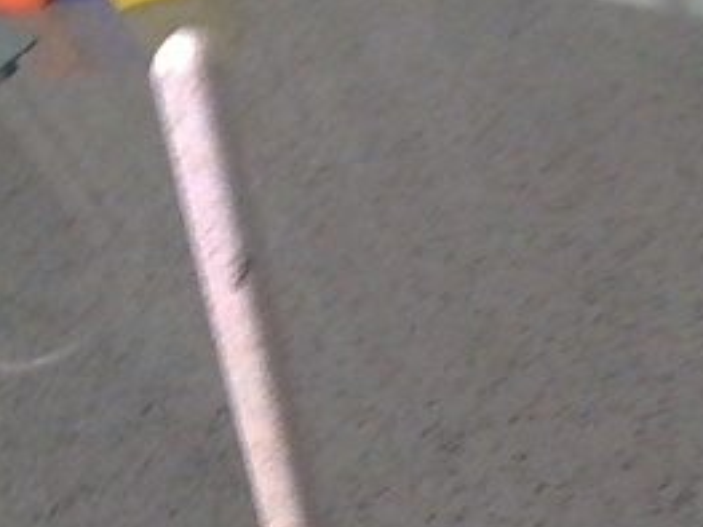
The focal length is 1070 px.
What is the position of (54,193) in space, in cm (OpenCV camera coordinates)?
(-15.9, -3.6, 59.9)

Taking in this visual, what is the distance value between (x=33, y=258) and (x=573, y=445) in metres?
0.327

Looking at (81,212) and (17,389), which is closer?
(17,389)

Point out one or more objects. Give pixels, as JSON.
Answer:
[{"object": "chopstick", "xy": [255, 445]}]

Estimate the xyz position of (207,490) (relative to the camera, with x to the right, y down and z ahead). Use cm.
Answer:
(-5.0, 8.1, 37.8)

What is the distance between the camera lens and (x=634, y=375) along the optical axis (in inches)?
13.38

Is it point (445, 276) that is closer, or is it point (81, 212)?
point (445, 276)

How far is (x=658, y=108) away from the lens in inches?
17.48

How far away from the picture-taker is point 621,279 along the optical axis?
0.376 meters

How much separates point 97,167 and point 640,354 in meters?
0.357

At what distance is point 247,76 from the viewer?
0.618 metres

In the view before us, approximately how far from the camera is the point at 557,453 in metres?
0.329

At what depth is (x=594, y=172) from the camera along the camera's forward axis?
42.9 centimetres

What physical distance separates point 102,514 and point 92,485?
19mm

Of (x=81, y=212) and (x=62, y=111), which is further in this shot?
(x=62, y=111)

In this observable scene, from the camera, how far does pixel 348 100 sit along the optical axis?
554 millimetres

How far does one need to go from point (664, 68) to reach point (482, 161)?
0.296 feet

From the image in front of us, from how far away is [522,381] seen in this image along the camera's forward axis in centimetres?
35.9
